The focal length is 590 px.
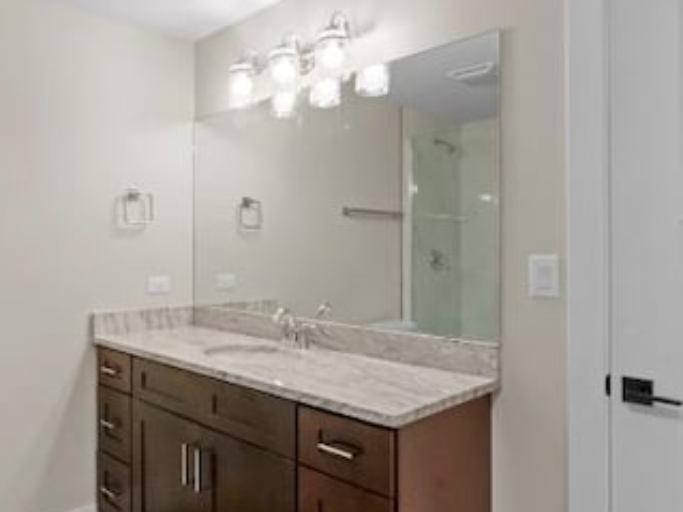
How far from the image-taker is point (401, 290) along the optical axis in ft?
7.19

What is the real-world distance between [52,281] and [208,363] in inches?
34.4

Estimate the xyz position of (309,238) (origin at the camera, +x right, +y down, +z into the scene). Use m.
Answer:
(-0.16, -0.07, 2.52)

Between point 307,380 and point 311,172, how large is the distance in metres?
1.01

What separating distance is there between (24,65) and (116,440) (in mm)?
1615

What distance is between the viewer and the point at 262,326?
2599mm

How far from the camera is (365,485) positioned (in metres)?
1.55

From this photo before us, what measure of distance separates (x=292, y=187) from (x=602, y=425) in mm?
1453

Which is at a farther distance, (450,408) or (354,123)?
(354,123)

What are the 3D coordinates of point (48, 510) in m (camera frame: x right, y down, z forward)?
(-1.24, 1.07, 2.31)

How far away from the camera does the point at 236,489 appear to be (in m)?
1.86

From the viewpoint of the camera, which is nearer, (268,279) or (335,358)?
(335,358)

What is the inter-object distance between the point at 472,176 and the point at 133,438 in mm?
1613

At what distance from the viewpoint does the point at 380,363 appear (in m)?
2.12

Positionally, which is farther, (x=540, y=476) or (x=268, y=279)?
(x=268, y=279)

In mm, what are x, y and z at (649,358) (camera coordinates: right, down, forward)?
(746, 256, 1662)

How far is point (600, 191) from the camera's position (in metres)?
1.71

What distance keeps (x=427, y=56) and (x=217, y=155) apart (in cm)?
118

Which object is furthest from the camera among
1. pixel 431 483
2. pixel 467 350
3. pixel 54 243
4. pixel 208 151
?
pixel 208 151

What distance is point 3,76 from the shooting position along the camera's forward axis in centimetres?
214

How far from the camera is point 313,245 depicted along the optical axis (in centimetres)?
250

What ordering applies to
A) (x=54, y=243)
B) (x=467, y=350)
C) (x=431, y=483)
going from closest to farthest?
(x=431, y=483)
(x=467, y=350)
(x=54, y=243)

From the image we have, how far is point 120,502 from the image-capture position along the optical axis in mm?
2353
